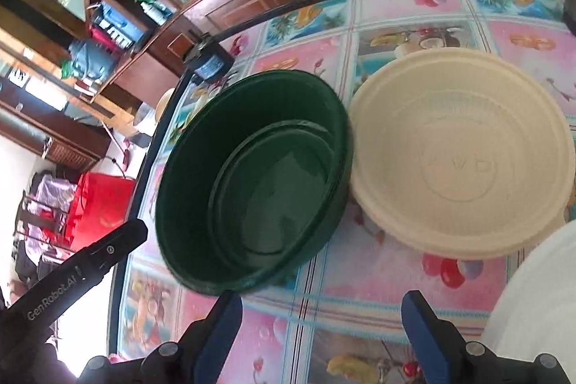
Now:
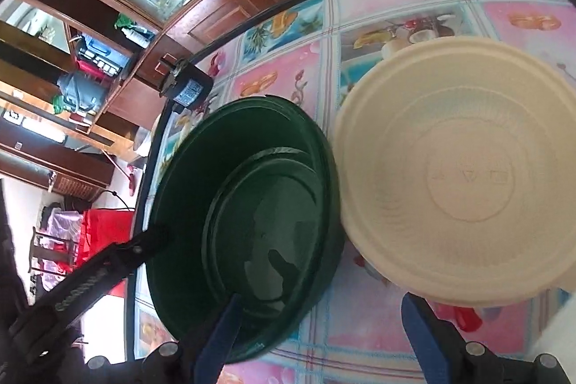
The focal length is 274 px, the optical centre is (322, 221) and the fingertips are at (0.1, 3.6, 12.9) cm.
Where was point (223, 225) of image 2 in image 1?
[232, 187]
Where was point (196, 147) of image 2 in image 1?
[214, 114]
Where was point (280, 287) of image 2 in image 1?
[280, 242]
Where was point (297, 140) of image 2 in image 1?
[316, 111]
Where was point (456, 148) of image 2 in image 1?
[451, 137]
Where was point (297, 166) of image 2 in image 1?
[310, 137]
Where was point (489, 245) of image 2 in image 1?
[472, 220]
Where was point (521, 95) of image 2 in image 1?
[510, 100]
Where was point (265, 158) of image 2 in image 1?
[279, 129]
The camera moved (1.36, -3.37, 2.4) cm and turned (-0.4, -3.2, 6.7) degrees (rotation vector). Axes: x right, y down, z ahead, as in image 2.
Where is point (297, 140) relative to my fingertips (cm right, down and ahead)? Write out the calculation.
Same point in image 1: (316, 111)
Lens distortion: too large to triangulate
Depth by eye ~ 19.8 cm
Right of the camera ~ -1.9 cm
Down from the camera ~ -6.1 cm
Offset = (right, down, depth) - fingertips = (-1.9, -6.1, 19.8) - (0.1, 3.6, 12.9) = (-2.0, -9.7, 6.9) cm
Is that point where the fingertips would close? no
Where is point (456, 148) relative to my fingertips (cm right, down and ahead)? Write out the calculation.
Same point in image 1: (451, 137)
Lens distortion: too large to triangulate
Depth by eye ~ 15.8 cm
Right of the camera ~ 8.7 cm
Down from the camera ~ -4.7 cm
Offset = (right, down, depth) - fingertips = (8.7, -4.7, 15.8) - (0.1, 3.6, 12.9) = (8.6, -8.3, 2.9) cm
Is that point where the fingertips would close? no
